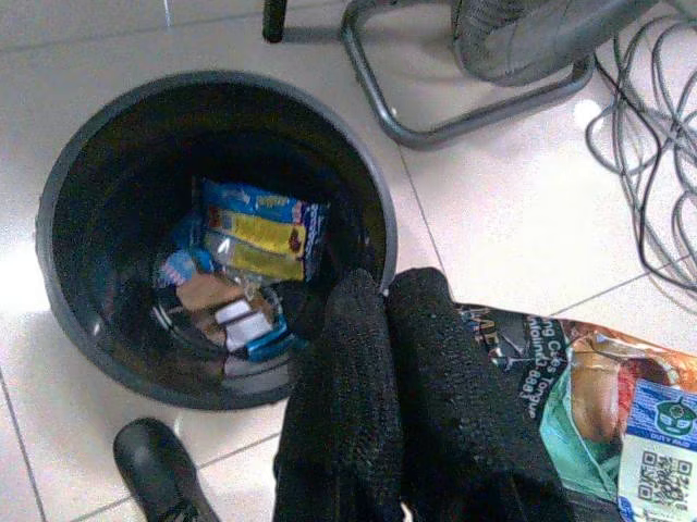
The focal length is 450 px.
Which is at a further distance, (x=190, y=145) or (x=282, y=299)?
(x=282, y=299)

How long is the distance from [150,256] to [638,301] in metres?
0.760

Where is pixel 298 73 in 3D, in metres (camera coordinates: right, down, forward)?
(-0.074, -0.269, 0.634)

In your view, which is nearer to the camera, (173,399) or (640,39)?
(173,399)

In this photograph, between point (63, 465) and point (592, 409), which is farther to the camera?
point (63, 465)

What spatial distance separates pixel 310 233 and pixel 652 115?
71.7cm

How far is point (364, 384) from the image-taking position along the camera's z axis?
0.201 feet

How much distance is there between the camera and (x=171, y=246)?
20.77 inches

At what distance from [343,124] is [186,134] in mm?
143

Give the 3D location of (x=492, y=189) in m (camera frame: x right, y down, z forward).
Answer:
(0.224, -0.113, 0.699)

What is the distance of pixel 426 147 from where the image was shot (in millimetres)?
666

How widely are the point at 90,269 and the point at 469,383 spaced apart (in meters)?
0.383

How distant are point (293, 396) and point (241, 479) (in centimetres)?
54.5

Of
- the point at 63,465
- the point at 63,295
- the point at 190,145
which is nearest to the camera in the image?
the point at 63,295

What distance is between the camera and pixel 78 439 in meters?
0.505

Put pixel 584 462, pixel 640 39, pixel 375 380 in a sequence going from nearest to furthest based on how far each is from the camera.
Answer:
pixel 375 380, pixel 584 462, pixel 640 39

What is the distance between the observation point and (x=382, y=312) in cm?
8.0

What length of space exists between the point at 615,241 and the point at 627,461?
2.524ft

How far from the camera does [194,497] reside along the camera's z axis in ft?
1.654

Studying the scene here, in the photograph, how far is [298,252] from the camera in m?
0.490

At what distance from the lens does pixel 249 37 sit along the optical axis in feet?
2.051

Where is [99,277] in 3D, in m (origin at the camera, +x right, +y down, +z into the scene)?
(-0.217, 0.014, 0.383)

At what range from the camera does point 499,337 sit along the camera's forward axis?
10.8 cm
